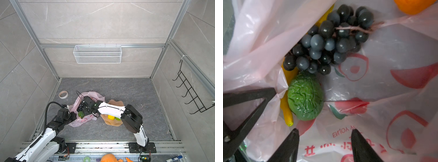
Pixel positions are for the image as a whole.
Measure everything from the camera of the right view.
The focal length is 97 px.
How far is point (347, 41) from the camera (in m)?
0.126
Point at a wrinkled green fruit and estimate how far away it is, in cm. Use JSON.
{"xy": [304, 98], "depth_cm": 14.4}
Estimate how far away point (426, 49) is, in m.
0.138
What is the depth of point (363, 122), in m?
0.157
